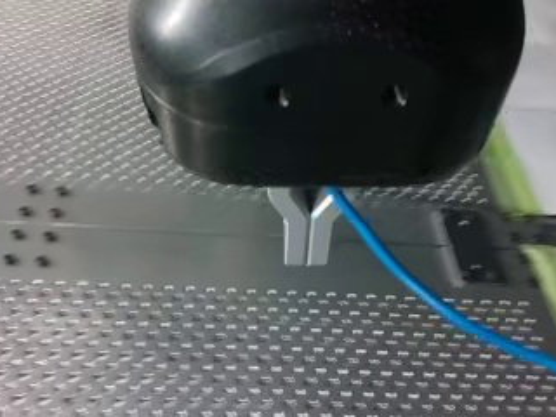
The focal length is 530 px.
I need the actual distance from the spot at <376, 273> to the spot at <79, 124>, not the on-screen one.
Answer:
388 mm
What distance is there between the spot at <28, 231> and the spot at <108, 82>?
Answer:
252 mm
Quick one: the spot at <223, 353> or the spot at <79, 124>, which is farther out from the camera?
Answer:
the spot at <79, 124>
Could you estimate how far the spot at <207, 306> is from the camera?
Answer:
495 mm
